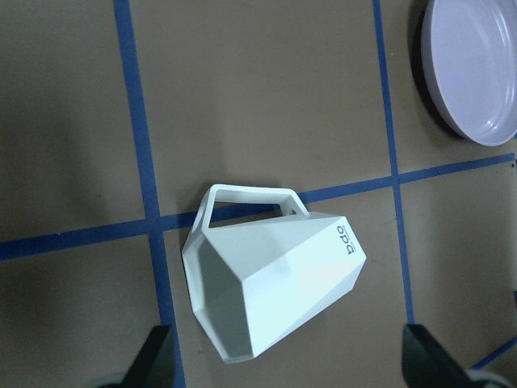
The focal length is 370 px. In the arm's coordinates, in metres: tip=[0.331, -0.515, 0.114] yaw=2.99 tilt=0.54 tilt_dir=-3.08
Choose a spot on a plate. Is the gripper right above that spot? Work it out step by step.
Plate: at (469, 35)
Going straight down, the gripper lands at: (243, 305)
Error right in the image ≈ 0.333 m
Error up in the image ≈ 0.240 m
Image right, in the arm's axes = (cos(yaw), sin(yaw)) = (cos(2.99), sin(2.99)) = (-0.989, 0.151)
Image up, in the arm's axes = (-sin(yaw), cos(yaw)) = (-0.151, -0.989)
Move = error right × image right + error up × image up = 0.333 × (-0.989, 0.151) + 0.240 × (-0.151, -0.989) = (-0.366, -0.187) m
Goal = tip + move = (0.331, -0.515) + (-0.366, -0.187) = (-0.035, -0.702) m
Length of the move = √((-0.366)² + (-0.187)²) = 0.411 m
Lined up (within 0.02 m)? 0.411 ≥ 0.02, so no
